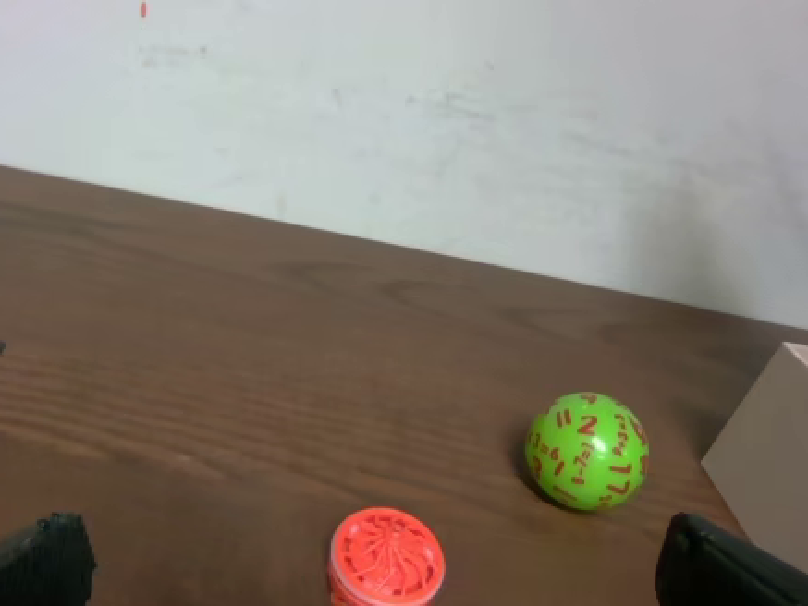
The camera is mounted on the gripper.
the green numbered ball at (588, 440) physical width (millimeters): 64
